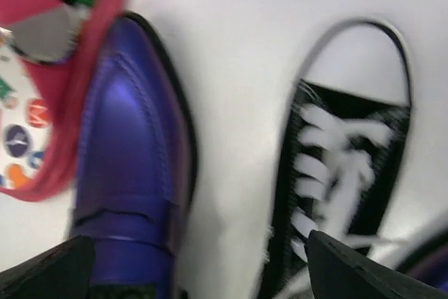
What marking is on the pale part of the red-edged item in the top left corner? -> It has colourful round dots, including orange and blue ones, on a white background.
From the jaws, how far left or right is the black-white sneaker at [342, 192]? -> 7.8 cm to the right
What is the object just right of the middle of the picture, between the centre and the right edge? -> It is a black sneaker with white laces.
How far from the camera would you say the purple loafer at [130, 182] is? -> 24.2 cm
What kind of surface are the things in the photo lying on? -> They are lying on a plain, smooth-looking, whitish surface.
